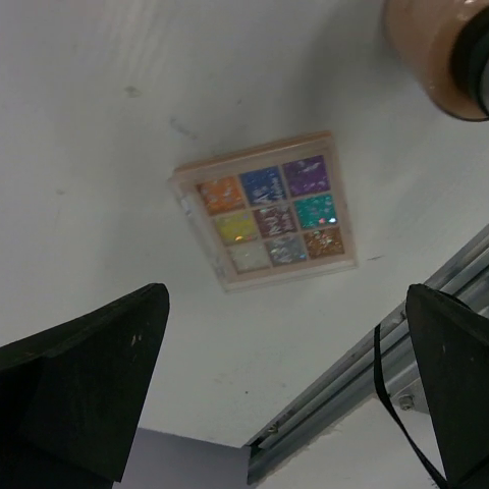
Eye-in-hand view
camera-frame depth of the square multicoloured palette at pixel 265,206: 0.185 metres
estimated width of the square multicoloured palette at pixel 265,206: 0.073 metres
